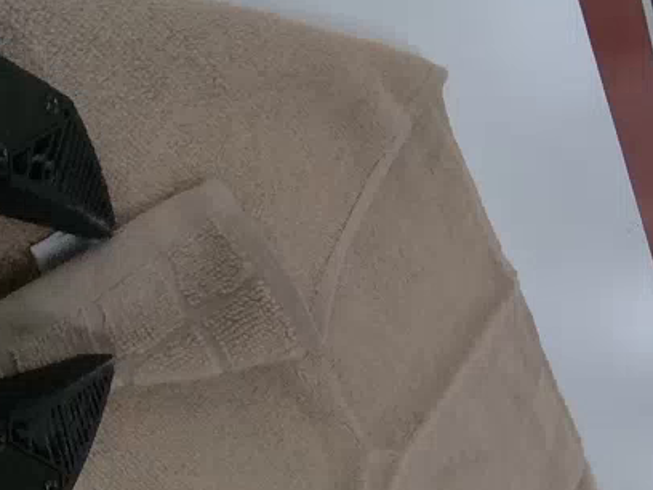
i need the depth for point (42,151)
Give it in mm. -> 161
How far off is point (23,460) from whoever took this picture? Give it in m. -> 0.147
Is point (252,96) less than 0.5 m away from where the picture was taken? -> Yes.
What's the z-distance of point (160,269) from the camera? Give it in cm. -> 21.9
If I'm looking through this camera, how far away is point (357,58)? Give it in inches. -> 11.5
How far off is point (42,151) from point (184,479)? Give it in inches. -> 5.2
